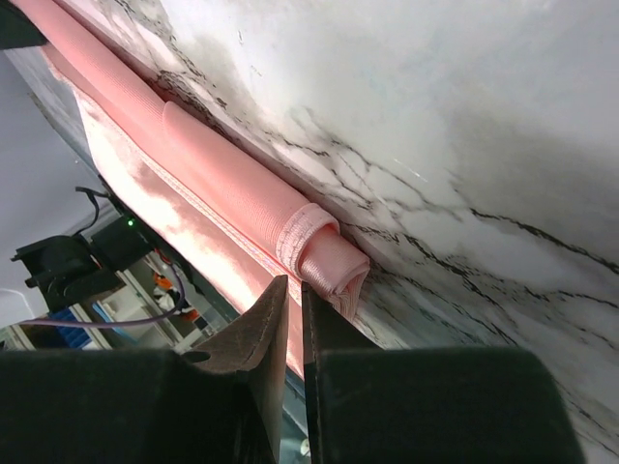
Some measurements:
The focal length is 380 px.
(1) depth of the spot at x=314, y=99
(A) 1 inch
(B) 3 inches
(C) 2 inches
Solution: B
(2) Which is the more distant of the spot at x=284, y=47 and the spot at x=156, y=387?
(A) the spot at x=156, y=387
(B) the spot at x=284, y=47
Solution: B
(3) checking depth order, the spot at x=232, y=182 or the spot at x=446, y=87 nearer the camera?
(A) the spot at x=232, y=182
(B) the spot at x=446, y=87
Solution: B
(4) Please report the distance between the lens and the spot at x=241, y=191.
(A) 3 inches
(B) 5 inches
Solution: B
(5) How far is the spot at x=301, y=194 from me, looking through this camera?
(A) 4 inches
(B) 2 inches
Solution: A
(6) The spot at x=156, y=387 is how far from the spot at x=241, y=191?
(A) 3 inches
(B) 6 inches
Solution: A
